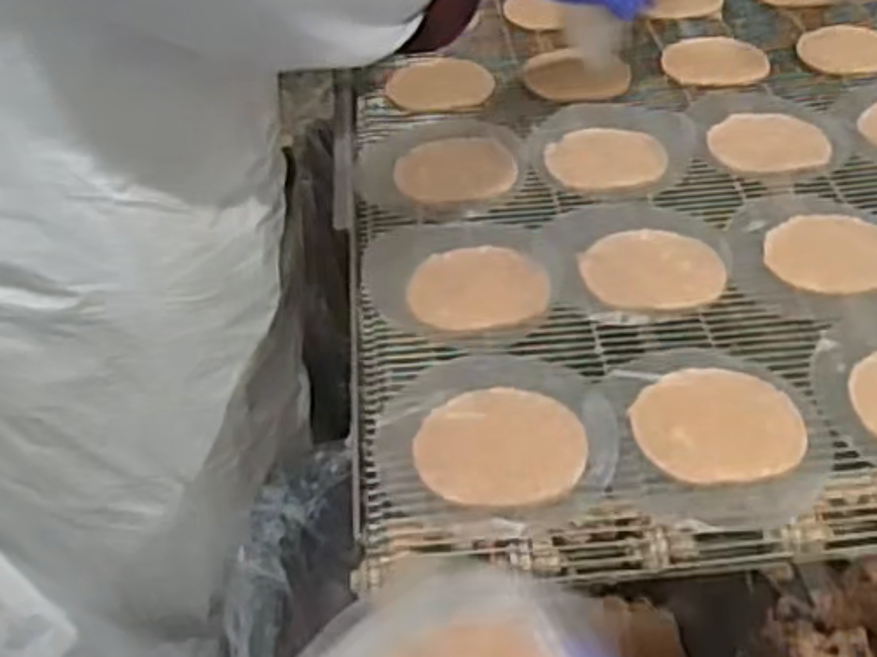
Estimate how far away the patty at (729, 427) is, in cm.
53.5
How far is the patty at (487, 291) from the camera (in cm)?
62.9
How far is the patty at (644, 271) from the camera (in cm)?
63.9
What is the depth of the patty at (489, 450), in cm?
52.5
